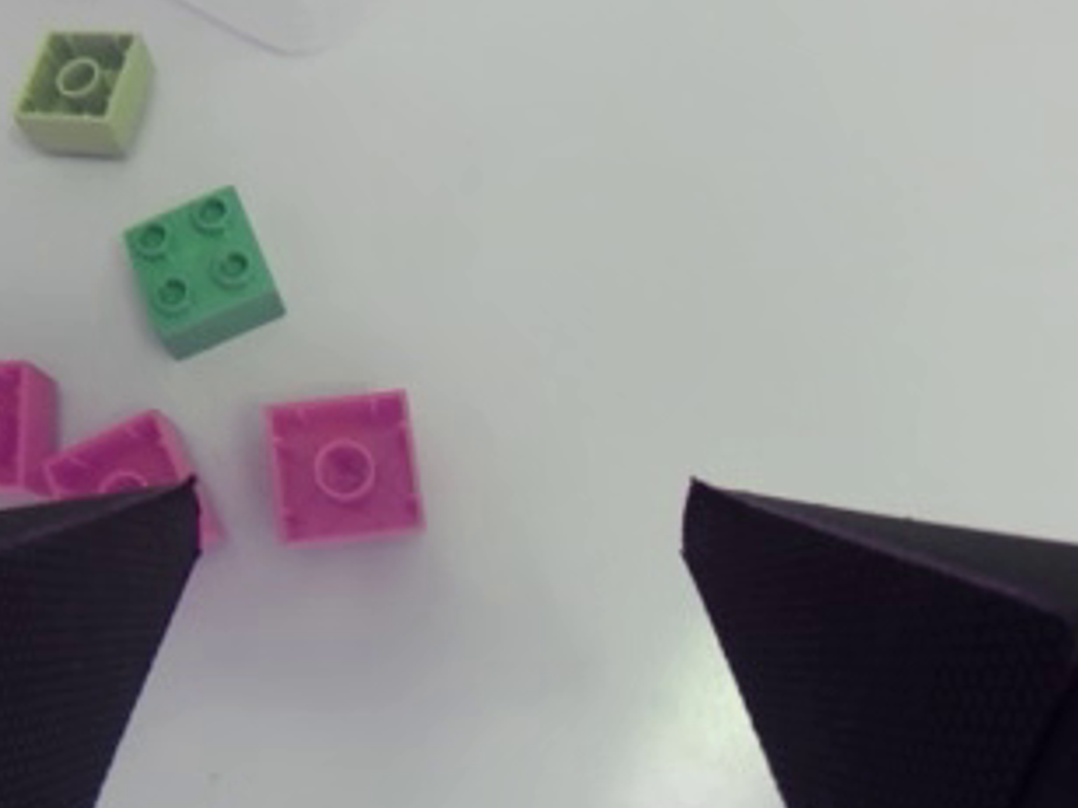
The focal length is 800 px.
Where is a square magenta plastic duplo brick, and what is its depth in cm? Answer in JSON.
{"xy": [348, 480], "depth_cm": 17.0}
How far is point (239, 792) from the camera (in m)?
0.160
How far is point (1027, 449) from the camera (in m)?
0.200
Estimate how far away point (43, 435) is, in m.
0.177
